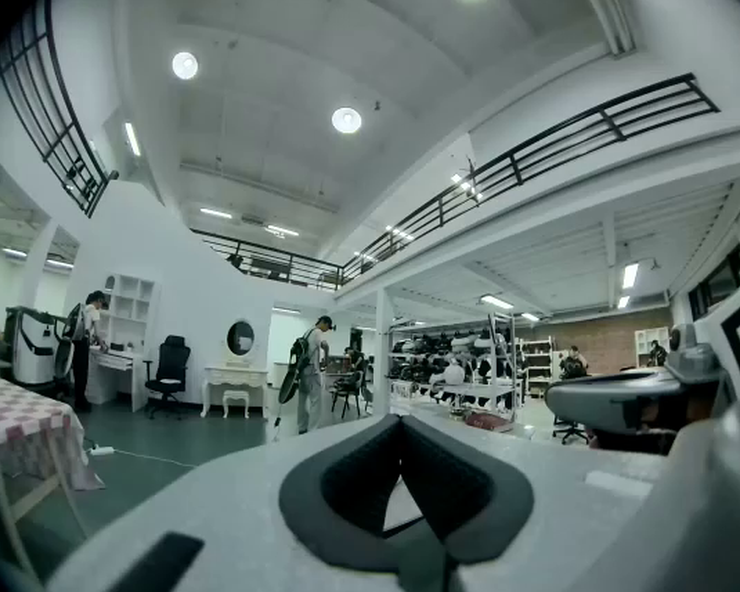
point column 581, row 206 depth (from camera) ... 48.8 in
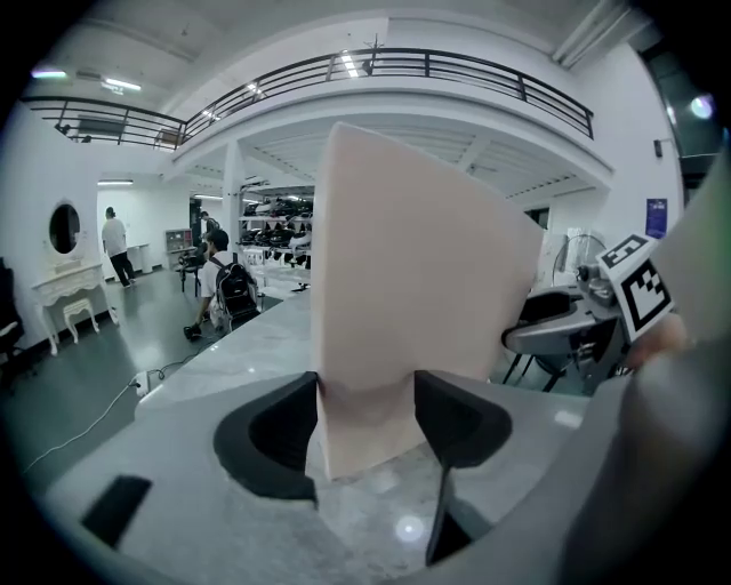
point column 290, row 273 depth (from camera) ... 99.5 in
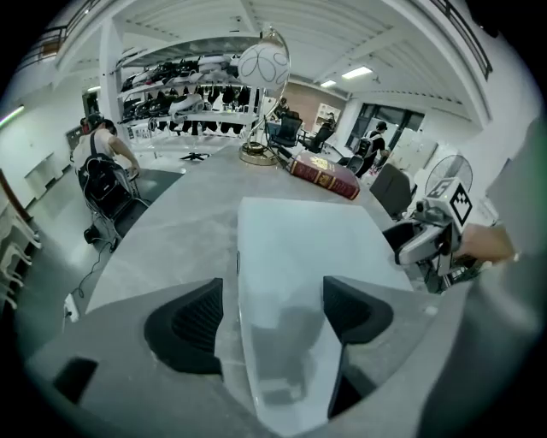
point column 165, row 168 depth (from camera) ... 68.3 in
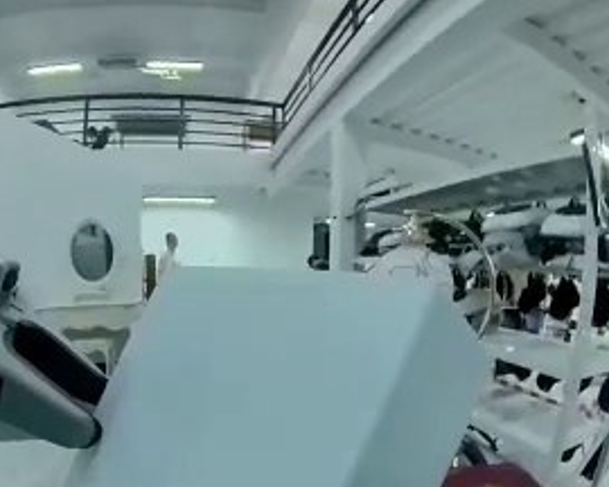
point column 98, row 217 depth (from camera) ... 127.8 in
